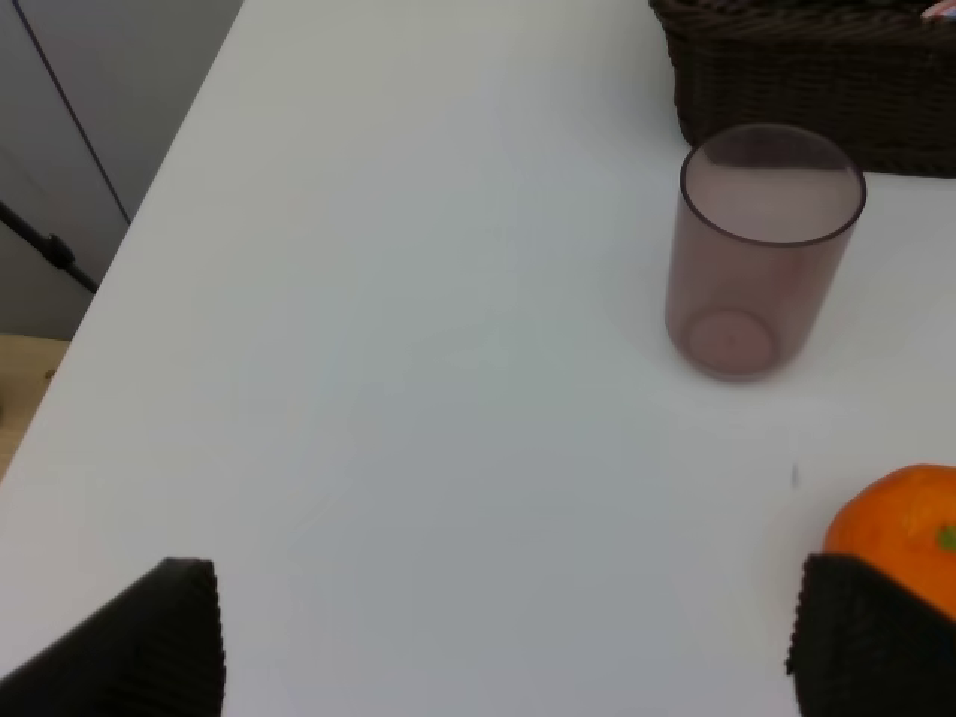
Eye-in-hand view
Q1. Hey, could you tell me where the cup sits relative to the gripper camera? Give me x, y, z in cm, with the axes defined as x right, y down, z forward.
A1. (10.3, -4.3, 33.8)

